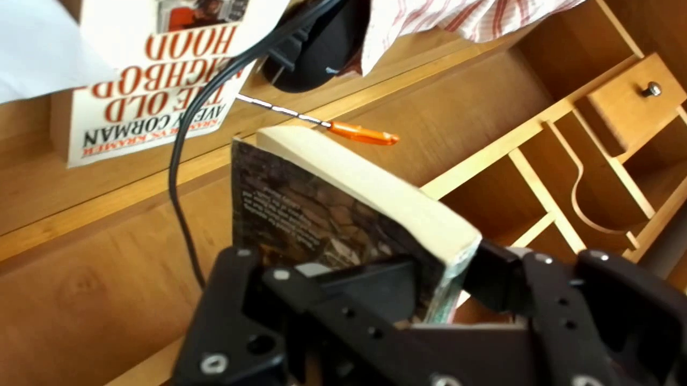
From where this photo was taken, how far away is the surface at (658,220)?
0.460 m

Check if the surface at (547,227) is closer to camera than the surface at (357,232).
no

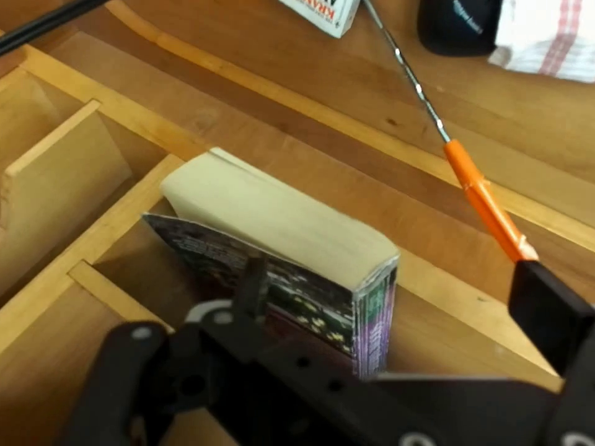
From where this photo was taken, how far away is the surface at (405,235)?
0.361 m

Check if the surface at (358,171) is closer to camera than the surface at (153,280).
no

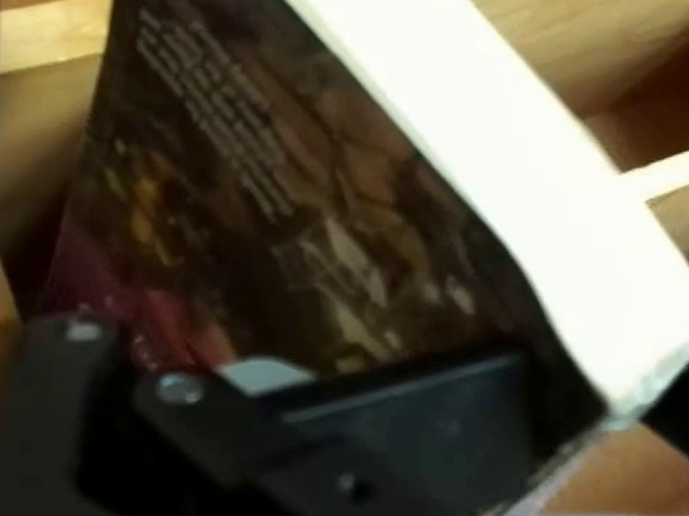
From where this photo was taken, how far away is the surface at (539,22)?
0.340 m

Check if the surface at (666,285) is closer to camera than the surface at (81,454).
no

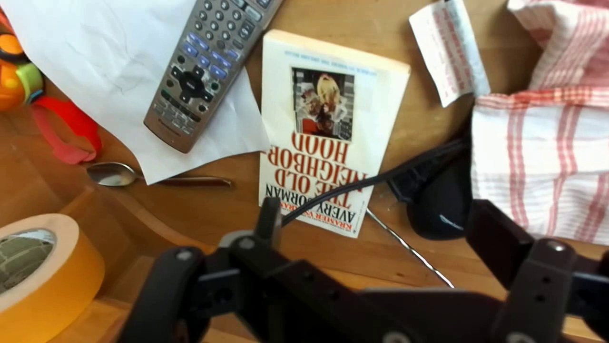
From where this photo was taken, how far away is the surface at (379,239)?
0.362 m

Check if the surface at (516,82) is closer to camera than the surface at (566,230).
yes

